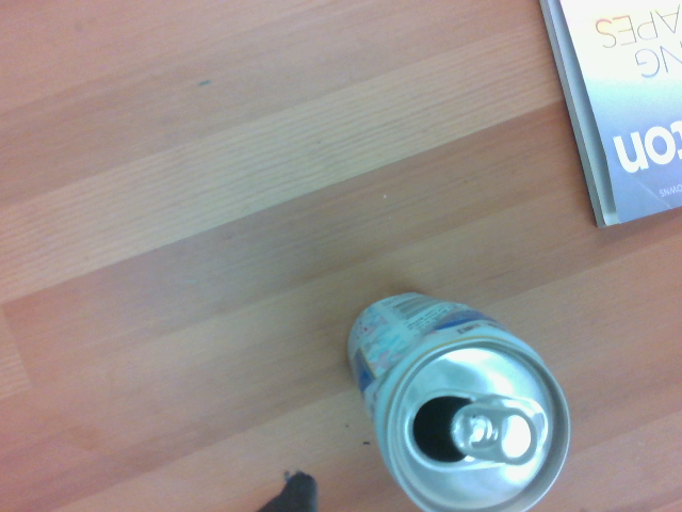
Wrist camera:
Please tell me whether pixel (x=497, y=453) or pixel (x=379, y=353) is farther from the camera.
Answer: Pixel (x=379, y=353), it's more distant.
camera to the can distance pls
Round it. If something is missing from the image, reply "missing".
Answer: About 18 cm from the camera.
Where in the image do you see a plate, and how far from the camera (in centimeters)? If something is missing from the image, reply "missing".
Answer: missing
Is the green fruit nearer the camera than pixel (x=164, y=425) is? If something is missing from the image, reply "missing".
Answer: missing
